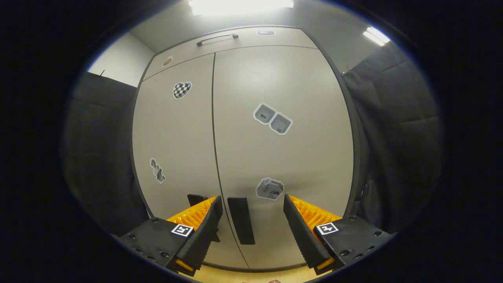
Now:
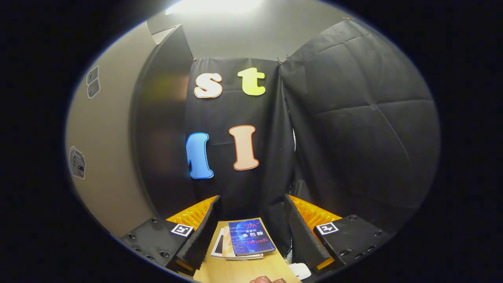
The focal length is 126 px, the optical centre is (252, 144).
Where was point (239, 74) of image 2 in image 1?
hidden
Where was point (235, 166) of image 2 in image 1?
hidden
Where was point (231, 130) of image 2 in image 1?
hidden
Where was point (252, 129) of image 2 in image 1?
hidden
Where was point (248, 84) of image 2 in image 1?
hidden
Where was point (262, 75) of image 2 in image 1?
hidden
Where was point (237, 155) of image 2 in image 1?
hidden
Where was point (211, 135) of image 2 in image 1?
hidden
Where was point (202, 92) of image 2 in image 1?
hidden
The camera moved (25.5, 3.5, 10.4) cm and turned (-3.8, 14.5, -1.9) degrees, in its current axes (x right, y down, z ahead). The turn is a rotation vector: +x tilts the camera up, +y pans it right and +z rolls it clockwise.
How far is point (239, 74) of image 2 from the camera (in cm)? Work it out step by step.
In image 1: hidden, so can't triangulate
Depth ≈ 72.0 cm
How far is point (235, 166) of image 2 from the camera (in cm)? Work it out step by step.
In image 1: hidden, so can't triangulate
Depth ≈ 72.2 cm
